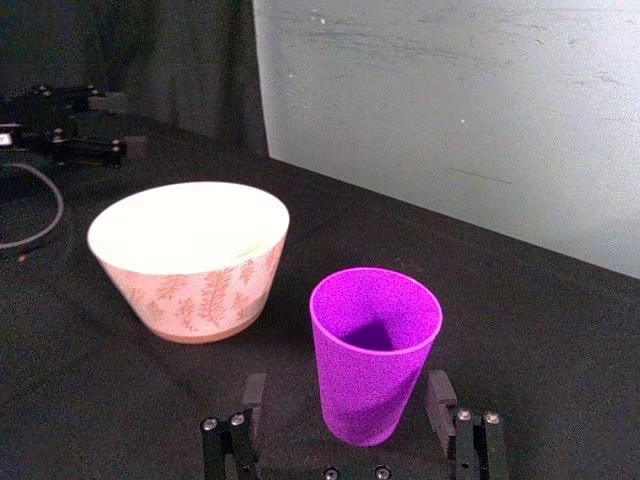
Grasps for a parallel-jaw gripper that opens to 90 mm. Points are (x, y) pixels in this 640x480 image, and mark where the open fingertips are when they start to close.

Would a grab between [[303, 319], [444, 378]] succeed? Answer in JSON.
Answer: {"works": true}

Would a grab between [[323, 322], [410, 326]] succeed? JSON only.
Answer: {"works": false, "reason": "too_narrow"}

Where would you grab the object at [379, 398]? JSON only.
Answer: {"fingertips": [[289, 333], [453, 360]]}

